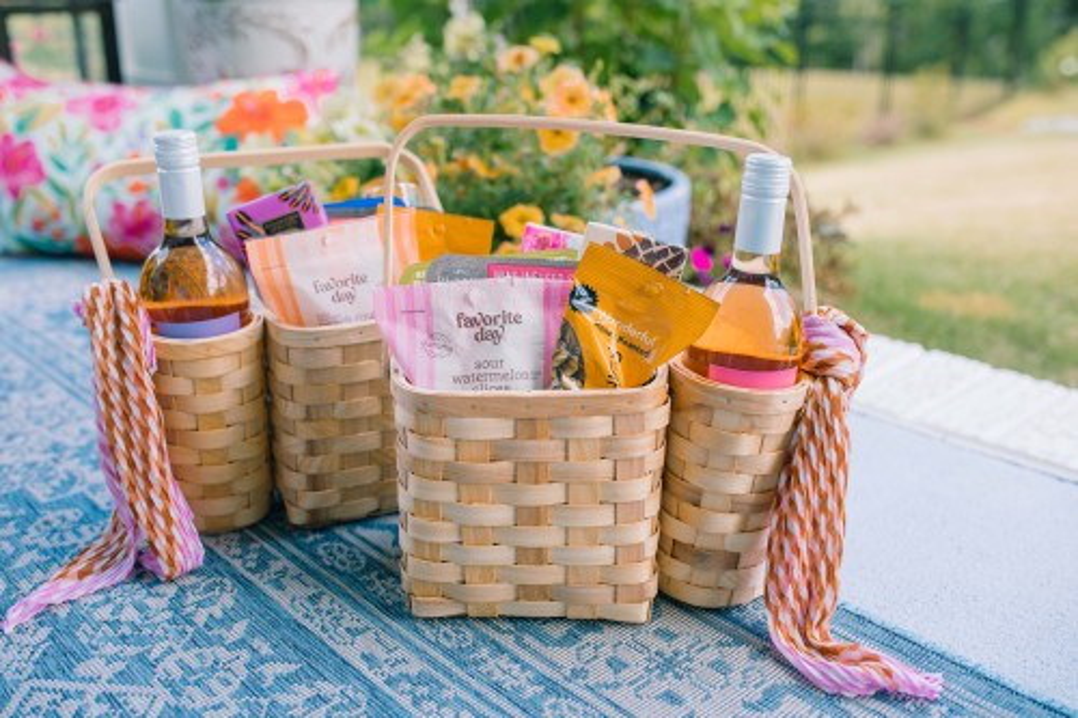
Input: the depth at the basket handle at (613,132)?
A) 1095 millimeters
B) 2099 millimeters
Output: A
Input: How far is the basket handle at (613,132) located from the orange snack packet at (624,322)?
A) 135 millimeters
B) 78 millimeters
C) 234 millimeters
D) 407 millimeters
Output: A
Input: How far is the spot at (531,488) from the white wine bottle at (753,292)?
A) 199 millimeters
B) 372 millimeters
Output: A
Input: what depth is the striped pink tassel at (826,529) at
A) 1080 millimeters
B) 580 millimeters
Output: A
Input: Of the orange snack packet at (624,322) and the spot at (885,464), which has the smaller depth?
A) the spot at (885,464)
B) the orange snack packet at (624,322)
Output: B
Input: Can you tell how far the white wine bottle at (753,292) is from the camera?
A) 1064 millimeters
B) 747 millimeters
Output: A
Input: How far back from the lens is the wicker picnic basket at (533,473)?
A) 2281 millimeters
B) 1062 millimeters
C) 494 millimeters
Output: B
